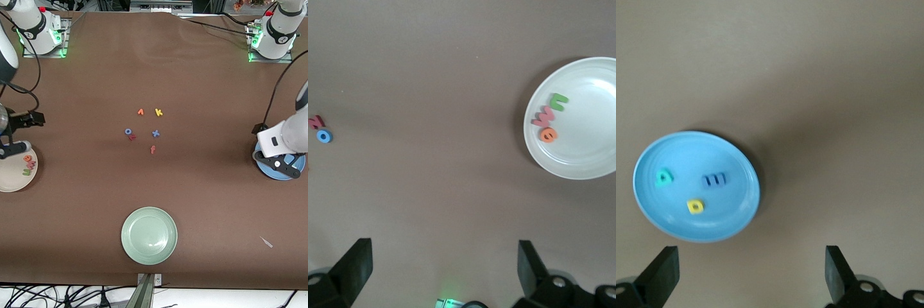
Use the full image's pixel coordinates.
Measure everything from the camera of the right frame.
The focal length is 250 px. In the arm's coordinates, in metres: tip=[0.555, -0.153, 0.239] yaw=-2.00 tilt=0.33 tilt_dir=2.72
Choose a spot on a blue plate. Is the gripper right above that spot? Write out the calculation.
Blue plate: at (651, 199)
Where the gripper would land: (761, 134)
Offset right in the picture: about -0.183 m
Offset up in the picture: about -0.102 m
Picture right, in the arm's axes = (cos(yaw), sin(yaw)) = (cos(-2.00), sin(-2.00)) = (-0.416, -0.909)
Picture up, in the arm's axes = (-sin(yaw), cos(yaw)) = (0.909, -0.416)
Move = offset right * picture right + offset up * picture up = -0.183 * (-0.416, -0.909) + (-0.102) * (0.909, -0.416) = (-0.017, 0.209) m
Goal = tip + move = (0.555, -0.153) + (-0.017, 0.209) = (0.538, 0.056) m
Length of the move = sqrt((-0.017)^2 + 0.209^2) = 0.210 m
Lined up (within 0.02 m)? 0.210 >= 0.02, so no
